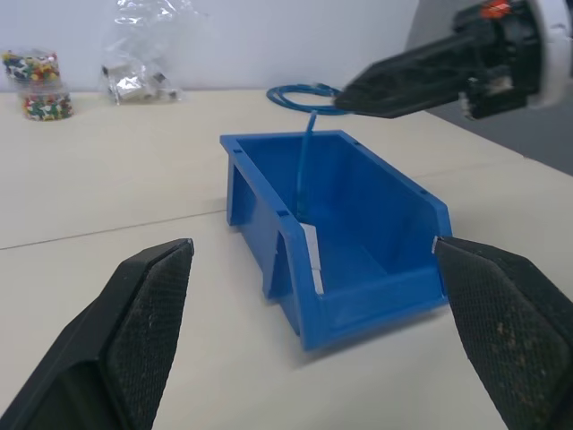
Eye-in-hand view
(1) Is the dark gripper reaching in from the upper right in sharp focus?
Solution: No, it looks somewhat blurry, especially towards the right edge.
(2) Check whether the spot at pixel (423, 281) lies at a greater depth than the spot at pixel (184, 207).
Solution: No.
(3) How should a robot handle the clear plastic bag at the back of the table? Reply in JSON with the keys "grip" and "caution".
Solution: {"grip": "pinch a gathered fold of the plastic gently", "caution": "lift slowly so the thin plastic does not tear or spill anything inside"}
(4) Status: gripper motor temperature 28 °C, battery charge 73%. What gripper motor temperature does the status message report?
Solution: The gripper motor temperature is reported as 28 °C.
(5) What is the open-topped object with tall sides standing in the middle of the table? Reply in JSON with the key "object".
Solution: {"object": "storage bin"}
